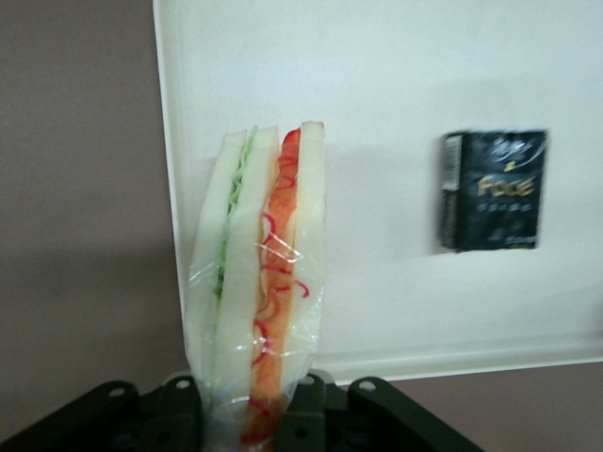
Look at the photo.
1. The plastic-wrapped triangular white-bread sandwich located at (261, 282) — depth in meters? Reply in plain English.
Around 0.127 m.
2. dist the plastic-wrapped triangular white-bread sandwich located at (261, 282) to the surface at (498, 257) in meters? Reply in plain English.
About 0.196 m apart.
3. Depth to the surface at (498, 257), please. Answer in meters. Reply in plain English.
Somewhere near 0.253 m.
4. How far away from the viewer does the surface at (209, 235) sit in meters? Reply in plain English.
The depth is 0.140 m.
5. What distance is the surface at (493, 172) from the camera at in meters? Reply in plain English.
Close to 0.214 m.
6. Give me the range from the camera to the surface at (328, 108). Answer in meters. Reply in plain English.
About 0.224 m.
